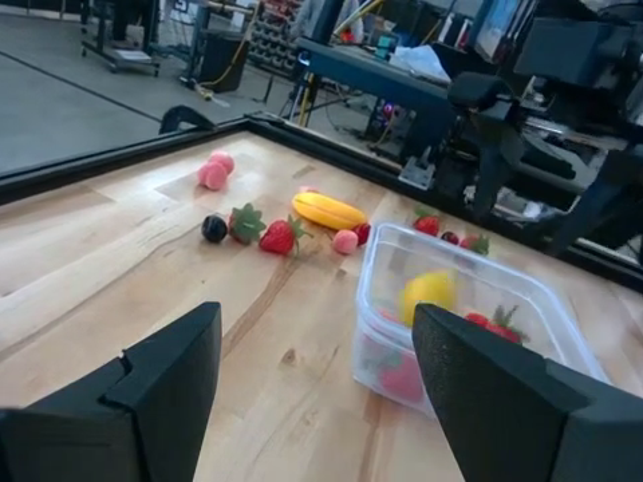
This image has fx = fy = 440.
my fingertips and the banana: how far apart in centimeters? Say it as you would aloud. Forty-four centimetres
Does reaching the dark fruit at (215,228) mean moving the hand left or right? Left
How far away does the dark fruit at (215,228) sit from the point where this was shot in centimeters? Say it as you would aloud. Forty-three centimetres
